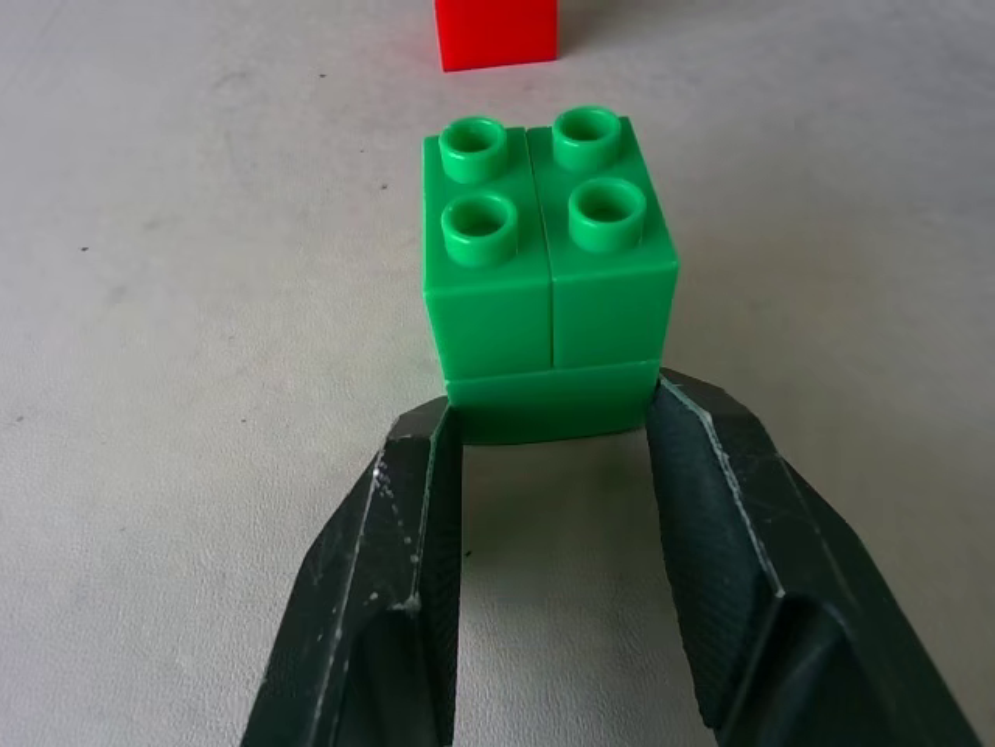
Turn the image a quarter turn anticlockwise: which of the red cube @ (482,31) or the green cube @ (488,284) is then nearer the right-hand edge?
the green cube

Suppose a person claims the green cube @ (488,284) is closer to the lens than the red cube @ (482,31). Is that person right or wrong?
right

